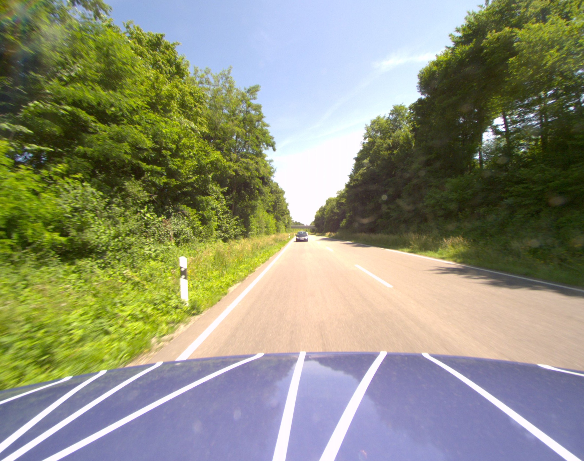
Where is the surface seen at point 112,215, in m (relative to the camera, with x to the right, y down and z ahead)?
(-6.17, -0.52, 8.59)

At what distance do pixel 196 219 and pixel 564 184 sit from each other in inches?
719

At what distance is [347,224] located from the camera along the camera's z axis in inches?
2435

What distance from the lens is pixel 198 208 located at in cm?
1514

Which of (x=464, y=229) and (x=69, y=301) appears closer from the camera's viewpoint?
(x=69, y=301)

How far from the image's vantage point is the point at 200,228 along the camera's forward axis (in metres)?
15.1

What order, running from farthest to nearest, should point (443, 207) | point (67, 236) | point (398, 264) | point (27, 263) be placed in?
1. point (443, 207)
2. point (398, 264)
3. point (67, 236)
4. point (27, 263)

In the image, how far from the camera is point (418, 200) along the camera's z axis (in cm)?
2574

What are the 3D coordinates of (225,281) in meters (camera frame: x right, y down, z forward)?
(-2.31, 1.79, 8.53)

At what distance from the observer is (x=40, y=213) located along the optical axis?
5.57m

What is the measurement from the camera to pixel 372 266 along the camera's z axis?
400 inches

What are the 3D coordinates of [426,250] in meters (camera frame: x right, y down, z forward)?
(8.36, 1.26, 14.30)

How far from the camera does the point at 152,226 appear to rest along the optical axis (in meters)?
9.78

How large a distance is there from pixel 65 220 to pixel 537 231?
702 inches

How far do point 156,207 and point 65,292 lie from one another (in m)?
5.93

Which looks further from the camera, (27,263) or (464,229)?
(464,229)

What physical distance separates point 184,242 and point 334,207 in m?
65.7

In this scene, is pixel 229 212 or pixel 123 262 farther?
pixel 229 212

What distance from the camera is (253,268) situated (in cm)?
1038

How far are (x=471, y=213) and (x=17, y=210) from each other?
70.6 feet

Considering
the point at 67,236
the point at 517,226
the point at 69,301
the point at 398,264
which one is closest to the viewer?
the point at 69,301

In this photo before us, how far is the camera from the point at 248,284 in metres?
7.70

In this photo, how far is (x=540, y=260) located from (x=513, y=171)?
273 inches
